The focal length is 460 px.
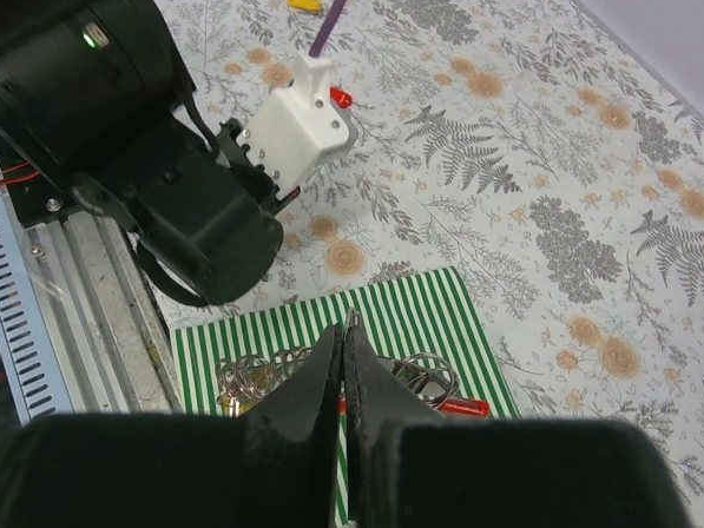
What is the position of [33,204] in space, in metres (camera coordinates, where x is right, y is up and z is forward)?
(-0.316, 0.059, 0.452)

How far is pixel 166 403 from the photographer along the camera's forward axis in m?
0.39

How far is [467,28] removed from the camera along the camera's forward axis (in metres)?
0.65

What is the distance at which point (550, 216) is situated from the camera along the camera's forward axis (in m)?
0.52

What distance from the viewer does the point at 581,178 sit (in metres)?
0.55

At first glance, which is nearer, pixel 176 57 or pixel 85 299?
pixel 176 57

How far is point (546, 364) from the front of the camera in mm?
441

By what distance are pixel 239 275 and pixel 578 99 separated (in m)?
0.56

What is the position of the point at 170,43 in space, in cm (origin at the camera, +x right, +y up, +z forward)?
(-8.2, 9.9, 20.7)

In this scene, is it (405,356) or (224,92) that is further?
(224,92)

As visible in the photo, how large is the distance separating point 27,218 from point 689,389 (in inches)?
26.26

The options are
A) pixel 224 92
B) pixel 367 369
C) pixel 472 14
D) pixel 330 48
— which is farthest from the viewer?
pixel 472 14

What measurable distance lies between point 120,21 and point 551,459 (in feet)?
0.72

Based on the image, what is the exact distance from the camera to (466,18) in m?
0.66

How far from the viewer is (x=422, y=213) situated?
1.650 feet

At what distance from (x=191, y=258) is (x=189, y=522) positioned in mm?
209

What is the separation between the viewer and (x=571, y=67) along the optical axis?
63.3cm

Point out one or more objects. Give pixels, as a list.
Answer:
- red clip (465, 406)
